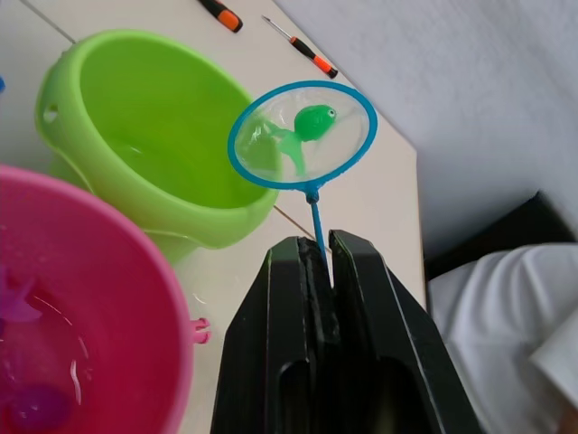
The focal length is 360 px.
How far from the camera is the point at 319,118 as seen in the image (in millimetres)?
185

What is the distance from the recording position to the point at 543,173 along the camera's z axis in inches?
30.42

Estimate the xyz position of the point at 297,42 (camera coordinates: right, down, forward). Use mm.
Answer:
(15, -288, 590)

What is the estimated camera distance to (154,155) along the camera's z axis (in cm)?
24.1

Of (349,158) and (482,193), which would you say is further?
(482,193)

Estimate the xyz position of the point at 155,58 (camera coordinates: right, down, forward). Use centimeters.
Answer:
(-7.4, -8.7, 19.5)

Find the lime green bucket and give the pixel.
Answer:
[153,127]

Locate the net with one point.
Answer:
(302,136)

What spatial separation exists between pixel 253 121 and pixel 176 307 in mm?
108

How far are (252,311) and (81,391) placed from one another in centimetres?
14.6

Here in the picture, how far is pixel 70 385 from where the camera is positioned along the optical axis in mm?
161

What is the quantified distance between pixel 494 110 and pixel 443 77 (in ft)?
0.426

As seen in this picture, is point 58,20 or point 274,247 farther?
point 58,20

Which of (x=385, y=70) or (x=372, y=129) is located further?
(x=385, y=70)

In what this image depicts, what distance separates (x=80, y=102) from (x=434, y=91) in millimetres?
687

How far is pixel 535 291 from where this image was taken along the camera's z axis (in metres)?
0.657

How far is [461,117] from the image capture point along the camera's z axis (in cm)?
71.5

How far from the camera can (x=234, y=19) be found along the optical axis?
1.513 feet

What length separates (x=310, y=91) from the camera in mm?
197
